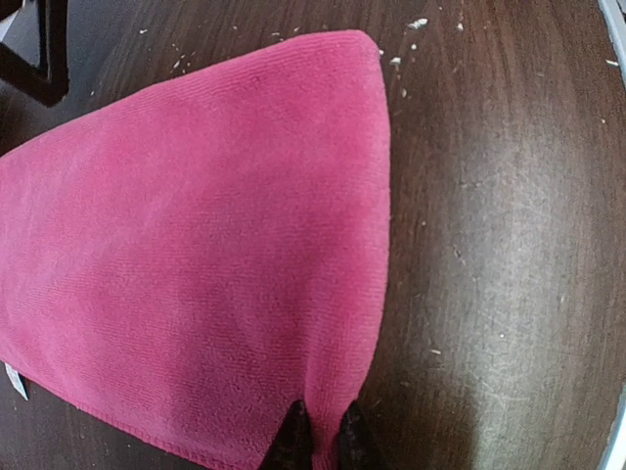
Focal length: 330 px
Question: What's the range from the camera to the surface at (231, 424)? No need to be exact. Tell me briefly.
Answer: Close to 0.10m.

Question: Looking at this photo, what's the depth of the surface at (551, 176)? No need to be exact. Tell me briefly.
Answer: Its depth is about 0.09m.

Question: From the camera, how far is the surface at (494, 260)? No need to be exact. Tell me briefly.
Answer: Around 0.09m.

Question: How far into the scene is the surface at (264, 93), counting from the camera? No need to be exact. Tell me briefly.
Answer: 0.10m, roughly.

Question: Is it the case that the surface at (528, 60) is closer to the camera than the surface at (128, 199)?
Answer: yes

